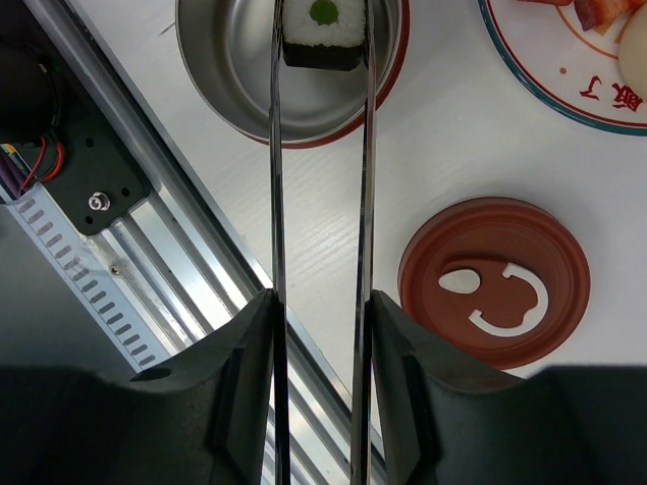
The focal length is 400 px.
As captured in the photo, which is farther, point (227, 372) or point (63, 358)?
point (63, 358)

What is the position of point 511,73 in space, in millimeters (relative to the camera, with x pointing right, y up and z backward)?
(107, 96, -225)

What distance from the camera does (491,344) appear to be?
0.26m

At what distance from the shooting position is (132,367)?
33.8 centimetres

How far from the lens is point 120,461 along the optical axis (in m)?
0.04

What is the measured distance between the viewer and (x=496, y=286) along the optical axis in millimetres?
246

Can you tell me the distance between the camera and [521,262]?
242 millimetres

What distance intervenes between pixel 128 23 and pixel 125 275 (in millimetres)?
177

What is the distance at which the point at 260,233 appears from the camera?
0.28 metres

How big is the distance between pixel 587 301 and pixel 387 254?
0.12 metres

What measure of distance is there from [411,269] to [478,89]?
0.11 meters

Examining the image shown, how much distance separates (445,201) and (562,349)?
0.437 feet

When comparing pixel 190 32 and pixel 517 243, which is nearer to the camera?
pixel 190 32

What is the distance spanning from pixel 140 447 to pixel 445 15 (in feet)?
0.81

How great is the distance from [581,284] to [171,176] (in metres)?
0.28

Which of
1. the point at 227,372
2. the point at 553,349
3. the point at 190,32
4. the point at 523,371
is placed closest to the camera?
the point at 227,372

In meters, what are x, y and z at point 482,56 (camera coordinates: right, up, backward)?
(0.090, 0.106, -0.225)

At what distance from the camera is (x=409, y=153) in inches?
9.77

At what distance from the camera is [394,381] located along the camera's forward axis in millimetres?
88

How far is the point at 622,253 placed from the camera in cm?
24.4

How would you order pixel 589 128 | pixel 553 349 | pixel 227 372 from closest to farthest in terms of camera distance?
pixel 227 372 < pixel 589 128 < pixel 553 349

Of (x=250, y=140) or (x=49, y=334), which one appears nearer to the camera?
(x=250, y=140)

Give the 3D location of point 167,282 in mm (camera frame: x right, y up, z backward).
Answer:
(-120, -31, -308)
